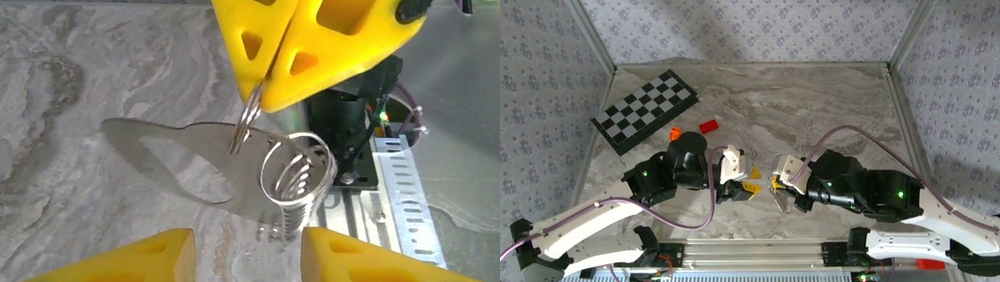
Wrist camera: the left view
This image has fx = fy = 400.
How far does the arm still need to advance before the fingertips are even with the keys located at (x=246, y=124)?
Approximately 14 millimeters
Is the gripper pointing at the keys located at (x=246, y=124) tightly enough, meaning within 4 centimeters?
Yes
